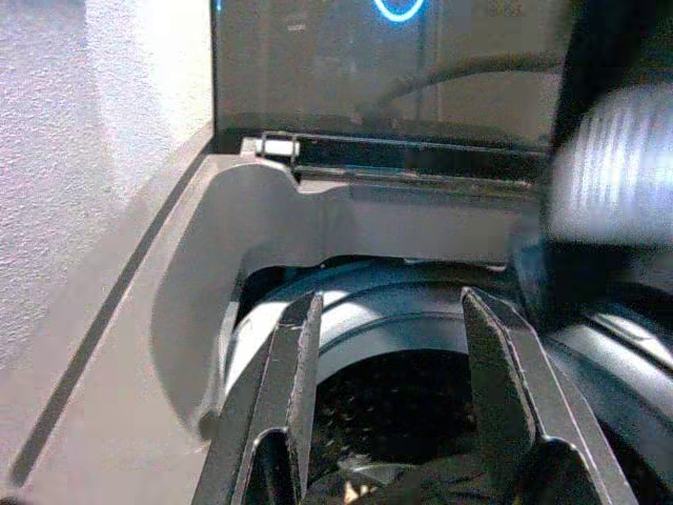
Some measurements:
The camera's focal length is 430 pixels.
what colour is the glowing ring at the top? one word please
blue
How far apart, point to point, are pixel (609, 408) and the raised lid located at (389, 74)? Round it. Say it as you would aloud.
Thirty-nine centimetres.
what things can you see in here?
an open top-loading washing machine with a raised glass lid, some dark stuff in the drum, a pale textured wall and two dark gripper fingers.
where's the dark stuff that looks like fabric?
inside the washing machine drum
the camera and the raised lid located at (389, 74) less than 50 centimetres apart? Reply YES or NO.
YES.
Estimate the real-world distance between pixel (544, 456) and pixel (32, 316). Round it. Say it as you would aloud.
Forty centimetres.
